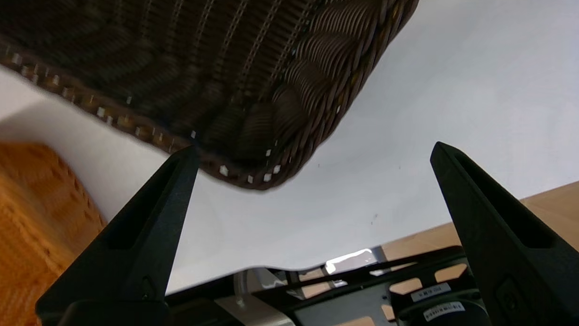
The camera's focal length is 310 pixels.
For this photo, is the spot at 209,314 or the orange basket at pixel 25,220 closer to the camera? the orange basket at pixel 25,220
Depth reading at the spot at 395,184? 0.304 m
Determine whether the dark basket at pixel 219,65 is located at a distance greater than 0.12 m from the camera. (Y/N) Y
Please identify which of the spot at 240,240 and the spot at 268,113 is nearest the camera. the spot at 268,113
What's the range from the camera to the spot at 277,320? 0.339 m
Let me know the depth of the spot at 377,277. 0.333 m
